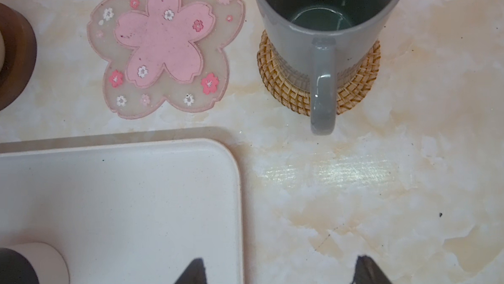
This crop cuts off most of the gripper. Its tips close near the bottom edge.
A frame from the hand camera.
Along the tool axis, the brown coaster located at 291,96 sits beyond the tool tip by 163 mm.
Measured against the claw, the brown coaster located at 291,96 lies right.
